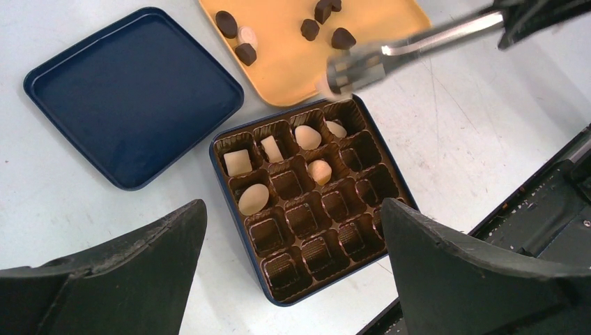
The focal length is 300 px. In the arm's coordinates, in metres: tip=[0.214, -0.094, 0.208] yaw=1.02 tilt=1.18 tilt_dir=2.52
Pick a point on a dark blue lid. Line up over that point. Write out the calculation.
Dark blue lid: at (136, 93)
Where the gripper would land: (265, 234)
Gap right in the picture ≈ -0.161 m
Gap up in the picture ≈ 0.164 m
Picture right, in the arm's axes = (cos(yaw), sin(yaw)) = (cos(1.02), sin(1.02)) = (0.523, 0.852)
Picture up, in the arm's axes = (-sin(yaw), cos(yaw)) = (-0.852, 0.523)
Move = gap right × picture right + gap up × picture up = -0.161 × (0.523, 0.852) + 0.164 × (-0.852, 0.523) = (-0.224, -0.051) m
Target = tip + move = (0.214, -0.094) + (-0.224, -0.051) = (-0.010, -0.145) m
Distance to move = √((-0.224)² + (-0.051)²) = 0.230 m
Already lined up (within 0.02 m)? 0.230 ≥ 0.02, so no
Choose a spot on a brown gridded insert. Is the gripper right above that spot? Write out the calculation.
Brown gridded insert: at (314, 237)
Where the gripper would land: (265, 234)
Gap right in the picture ≈ 0.052 m
Gap up in the picture ≈ -0.004 m
Picture right, in the arm's axes = (cos(yaw), sin(yaw)) = (cos(1.02), sin(1.02)) = (0.523, 0.852)
Picture up, in the arm's axes = (-sin(yaw), cos(yaw)) = (-0.852, 0.523)
Move = gap right × picture right + gap up × picture up = 0.052 × (0.523, 0.852) + (-0.004) × (-0.852, 0.523) = (0.031, 0.042) m
Target = tip + move = (0.214, -0.094) + (0.031, 0.042) = (0.245, -0.052) m
Distance to move = √(0.031² + 0.042²) = 0.052 m
Lined up (within 0.02 m)? 0.052 ≥ 0.02, so no
